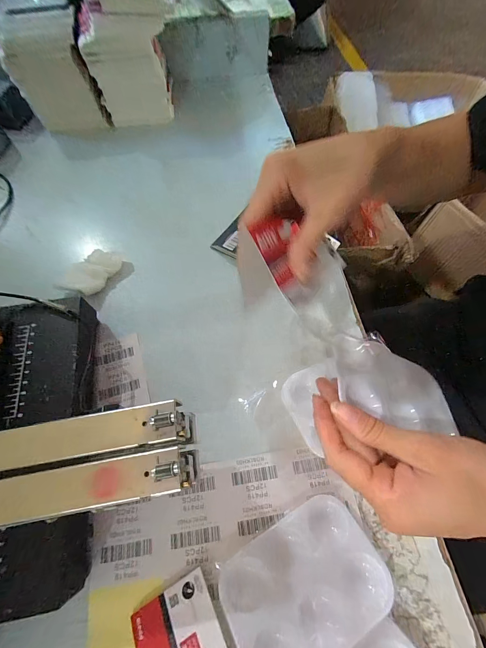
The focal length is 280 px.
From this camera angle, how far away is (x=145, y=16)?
0.427 metres

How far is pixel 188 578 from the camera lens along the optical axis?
0.222 m

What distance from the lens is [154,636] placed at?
0.202 meters

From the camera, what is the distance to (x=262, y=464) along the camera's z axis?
26.4 cm

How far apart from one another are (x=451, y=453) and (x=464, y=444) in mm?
12

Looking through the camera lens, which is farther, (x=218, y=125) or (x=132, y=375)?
(x=218, y=125)

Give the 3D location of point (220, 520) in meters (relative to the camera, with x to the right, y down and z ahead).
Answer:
(-0.020, 0.179, 0.244)

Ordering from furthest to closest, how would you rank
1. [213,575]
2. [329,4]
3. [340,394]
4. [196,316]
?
1. [329,4]
2. [196,316]
3. [213,575]
4. [340,394]

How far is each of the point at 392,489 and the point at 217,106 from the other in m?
0.712

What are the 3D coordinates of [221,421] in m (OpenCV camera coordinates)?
(-0.022, 0.103, 0.285)

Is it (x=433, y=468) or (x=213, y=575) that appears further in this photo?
(x=213, y=575)

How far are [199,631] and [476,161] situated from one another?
480 mm

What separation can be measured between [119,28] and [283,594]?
2.260 ft

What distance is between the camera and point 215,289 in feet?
1.162

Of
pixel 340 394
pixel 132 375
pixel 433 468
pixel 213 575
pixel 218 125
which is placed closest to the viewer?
pixel 433 468

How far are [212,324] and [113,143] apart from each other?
399mm

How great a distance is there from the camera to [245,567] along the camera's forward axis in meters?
0.220

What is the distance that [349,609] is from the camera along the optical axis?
196mm

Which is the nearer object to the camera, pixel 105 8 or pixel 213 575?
pixel 213 575

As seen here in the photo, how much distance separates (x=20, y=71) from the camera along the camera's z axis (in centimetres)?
43.6

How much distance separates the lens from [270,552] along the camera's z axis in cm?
22.5

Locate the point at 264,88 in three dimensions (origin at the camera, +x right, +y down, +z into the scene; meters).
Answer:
(0.043, -0.464, 0.572)

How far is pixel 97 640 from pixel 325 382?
0.273 m
